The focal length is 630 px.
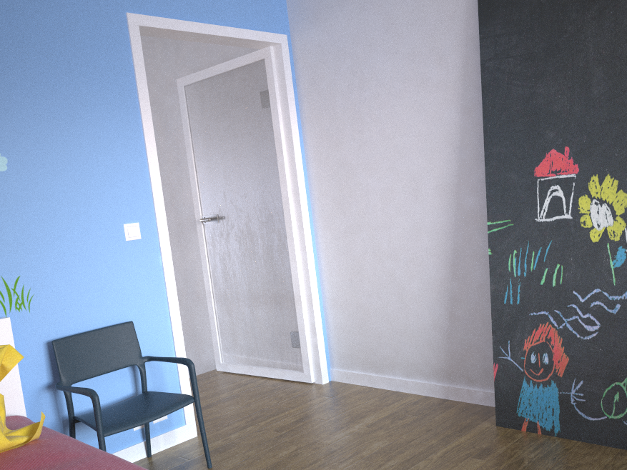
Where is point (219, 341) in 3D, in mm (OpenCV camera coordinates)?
(-664, 760, 4493)

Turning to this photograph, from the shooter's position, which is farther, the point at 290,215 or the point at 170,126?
the point at 170,126

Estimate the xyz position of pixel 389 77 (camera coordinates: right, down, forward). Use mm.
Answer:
(404, -829, 3360)

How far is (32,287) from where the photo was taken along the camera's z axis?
2738 millimetres

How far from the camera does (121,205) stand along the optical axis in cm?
304

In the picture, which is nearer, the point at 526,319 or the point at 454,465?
the point at 454,465

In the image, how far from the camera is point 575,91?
2.59 metres

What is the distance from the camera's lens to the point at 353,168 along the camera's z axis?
3.62 meters

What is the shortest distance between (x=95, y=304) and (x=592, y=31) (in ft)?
7.97

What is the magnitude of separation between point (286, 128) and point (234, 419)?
172 cm

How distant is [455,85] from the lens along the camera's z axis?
309 cm

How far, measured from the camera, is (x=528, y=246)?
2.74 meters

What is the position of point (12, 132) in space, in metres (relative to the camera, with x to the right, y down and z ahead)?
(-1.26, -0.43, 2.72)

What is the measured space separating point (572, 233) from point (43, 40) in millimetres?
2411

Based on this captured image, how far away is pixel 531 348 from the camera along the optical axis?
274cm

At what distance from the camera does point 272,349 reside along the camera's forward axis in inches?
163

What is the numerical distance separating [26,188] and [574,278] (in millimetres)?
2345

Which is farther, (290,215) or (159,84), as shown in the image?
(159,84)

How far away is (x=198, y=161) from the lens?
441 cm

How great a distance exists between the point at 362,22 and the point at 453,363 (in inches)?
74.1

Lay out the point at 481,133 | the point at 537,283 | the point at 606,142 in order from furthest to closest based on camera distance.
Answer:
the point at 481,133 → the point at 537,283 → the point at 606,142

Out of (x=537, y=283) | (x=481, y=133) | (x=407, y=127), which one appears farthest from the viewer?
(x=407, y=127)

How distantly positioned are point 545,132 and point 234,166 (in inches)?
82.9
